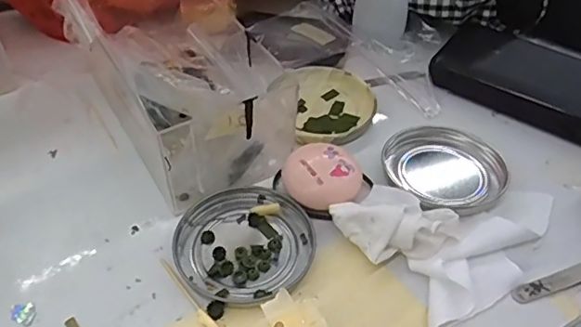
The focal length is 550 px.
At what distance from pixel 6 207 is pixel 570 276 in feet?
1.10

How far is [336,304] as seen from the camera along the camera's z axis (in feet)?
0.97

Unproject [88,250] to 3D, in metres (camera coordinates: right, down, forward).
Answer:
(-0.117, 0.050, 0.318)

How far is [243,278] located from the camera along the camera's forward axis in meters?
0.30

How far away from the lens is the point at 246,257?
0.31 meters

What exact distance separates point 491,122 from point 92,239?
0.29m

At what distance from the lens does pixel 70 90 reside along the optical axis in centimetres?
41.8

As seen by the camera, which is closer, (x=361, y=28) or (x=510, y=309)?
(x=510, y=309)

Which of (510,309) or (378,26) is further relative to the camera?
(378,26)

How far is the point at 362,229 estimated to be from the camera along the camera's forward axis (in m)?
0.31

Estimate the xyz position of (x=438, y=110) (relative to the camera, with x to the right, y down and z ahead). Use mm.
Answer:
(111, -40, 410)

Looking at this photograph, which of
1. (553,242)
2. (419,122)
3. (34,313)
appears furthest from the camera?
(419,122)

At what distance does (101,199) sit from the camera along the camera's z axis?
346 millimetres

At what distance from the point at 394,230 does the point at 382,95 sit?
0.485ft

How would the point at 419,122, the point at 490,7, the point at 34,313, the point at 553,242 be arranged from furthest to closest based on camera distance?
the point at 490,7
the point at 419,122
the point at 553,242
the point at 34,313

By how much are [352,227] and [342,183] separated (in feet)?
0.10

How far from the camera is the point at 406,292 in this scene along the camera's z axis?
0.986 feet

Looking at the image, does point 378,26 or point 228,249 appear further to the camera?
point 378,26

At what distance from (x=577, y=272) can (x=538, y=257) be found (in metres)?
0.02

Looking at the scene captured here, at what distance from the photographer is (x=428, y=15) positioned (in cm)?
44.8

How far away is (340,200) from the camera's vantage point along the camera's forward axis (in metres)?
0.33

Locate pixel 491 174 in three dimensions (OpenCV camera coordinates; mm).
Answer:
(134, 7, 365)

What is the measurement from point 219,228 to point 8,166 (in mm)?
151
